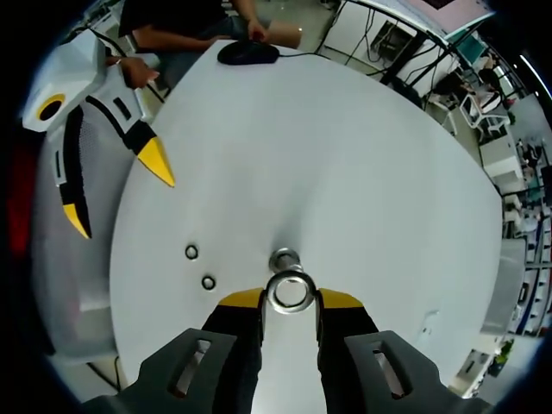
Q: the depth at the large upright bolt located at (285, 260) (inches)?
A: approximately 7.4 inches
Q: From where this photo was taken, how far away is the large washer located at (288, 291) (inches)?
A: approximately 8.3 inches
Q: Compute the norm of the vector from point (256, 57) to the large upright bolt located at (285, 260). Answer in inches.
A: approximately 12.7 inches
